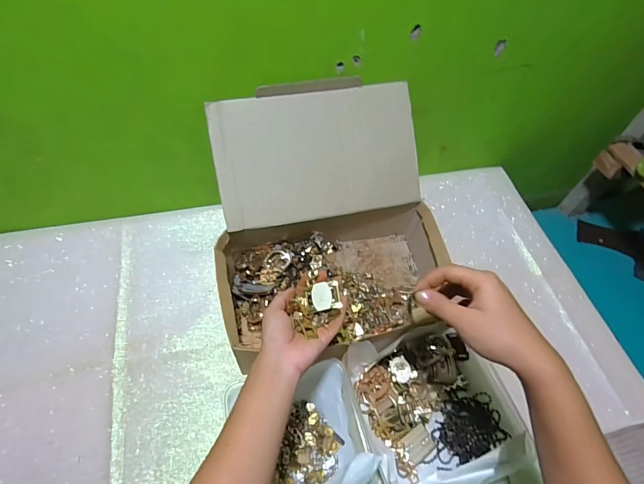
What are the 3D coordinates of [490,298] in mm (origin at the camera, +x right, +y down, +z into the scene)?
(144, 48, 318)

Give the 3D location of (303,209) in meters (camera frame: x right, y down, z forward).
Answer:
(-0.030, -0.053, 0.601)

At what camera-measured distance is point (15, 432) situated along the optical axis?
1.638 ft

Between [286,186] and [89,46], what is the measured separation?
0.32 metres

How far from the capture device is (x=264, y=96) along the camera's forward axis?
22.13 inches

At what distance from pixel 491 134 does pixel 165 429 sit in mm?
804

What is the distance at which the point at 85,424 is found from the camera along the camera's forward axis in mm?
508

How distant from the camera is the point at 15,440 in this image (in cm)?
49.4

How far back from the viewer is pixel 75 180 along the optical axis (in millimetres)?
619

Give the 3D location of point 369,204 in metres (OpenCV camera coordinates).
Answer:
(0.077, -0.061, 0.612)

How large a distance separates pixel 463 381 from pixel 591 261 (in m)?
0.56

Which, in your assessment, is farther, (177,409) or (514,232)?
(514,232)

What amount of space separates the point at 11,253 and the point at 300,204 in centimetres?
51.5

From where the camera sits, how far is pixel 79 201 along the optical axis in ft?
2.15

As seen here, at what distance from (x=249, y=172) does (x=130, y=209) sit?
0.863ft

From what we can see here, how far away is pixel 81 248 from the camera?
0.67m

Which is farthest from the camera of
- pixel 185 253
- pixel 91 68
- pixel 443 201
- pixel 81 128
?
pixel 443 201

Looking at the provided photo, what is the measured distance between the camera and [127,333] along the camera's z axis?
58.0 cm

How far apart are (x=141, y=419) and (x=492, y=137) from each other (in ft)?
2.70

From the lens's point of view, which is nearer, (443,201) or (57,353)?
(57,353)

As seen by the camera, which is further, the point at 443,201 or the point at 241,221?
the point at 443,201

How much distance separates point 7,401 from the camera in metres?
0.52

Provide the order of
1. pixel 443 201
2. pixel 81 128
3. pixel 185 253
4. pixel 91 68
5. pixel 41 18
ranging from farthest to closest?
1. pixel 443 201
2. pixel 185 253
3. pixel 81 128
4. pixel 91 68
5. pixel 41 18
